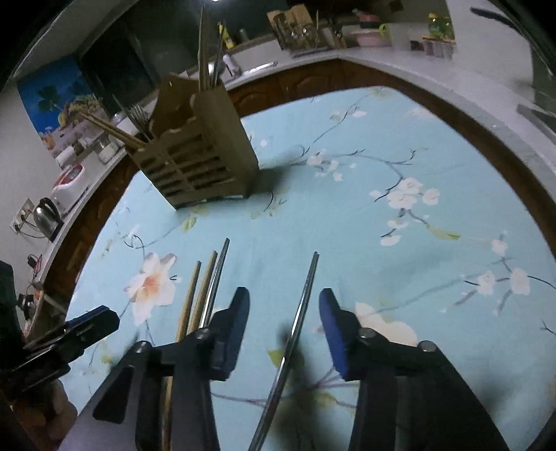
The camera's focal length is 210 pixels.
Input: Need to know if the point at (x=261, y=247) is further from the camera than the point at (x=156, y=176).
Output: No.
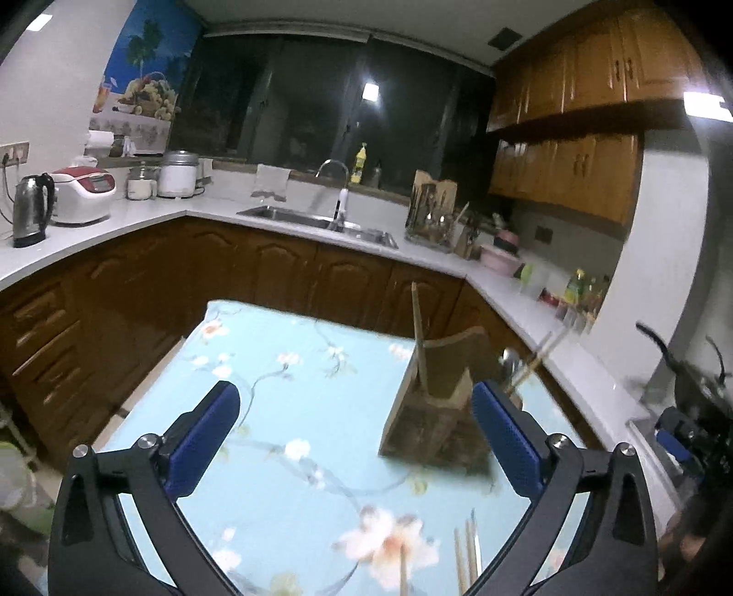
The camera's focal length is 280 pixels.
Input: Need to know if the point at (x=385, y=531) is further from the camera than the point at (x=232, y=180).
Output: No.
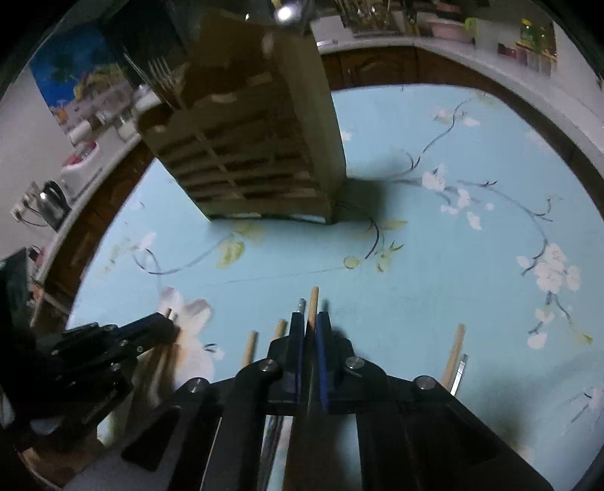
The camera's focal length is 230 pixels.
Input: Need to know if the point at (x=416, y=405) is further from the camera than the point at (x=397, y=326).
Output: No.
